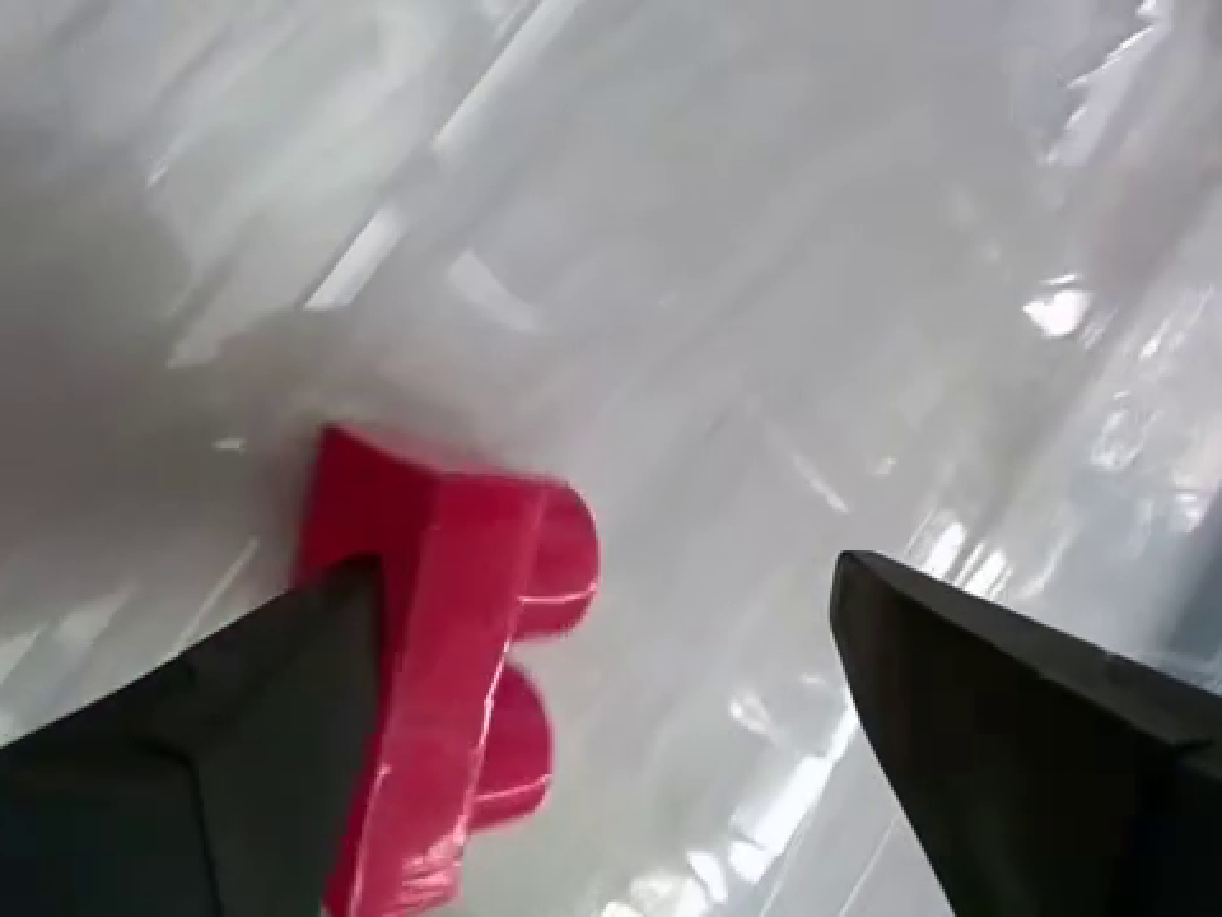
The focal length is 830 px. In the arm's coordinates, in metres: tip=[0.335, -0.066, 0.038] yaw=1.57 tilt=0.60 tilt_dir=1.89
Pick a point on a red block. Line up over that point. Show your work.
Red block: at (446, 635)
Where the gripper would land: (540, 572)
Offset right in the image ≈ -0.017 m
Offset up in the image ≈ -0.005 m
Image right, in the arm's axes = (cos(yaw), sin(yaw)) = (cos(1.57), sin(1.57)) = (0.001, 1.000)
Image up, in the arm's axes = (-sin(yaw), cos(yaw)) = (-1.000, 0.001)
Move = offset right · image right + offset up · image up = -0.017 · (0.001, 1.000) + (-0.005) · (-1.000, 0.001) = (0.005, -0.017) m
New position = tip + move = (0.335, -0.066) + (0.005, -0.017) = (0.340, -0.083) m
Length of the move = √(0.005² + (-0.017)²) = 0.018 m
Lined up to begin with (within 0.02 m)? 0.018 < 0.02, so yes
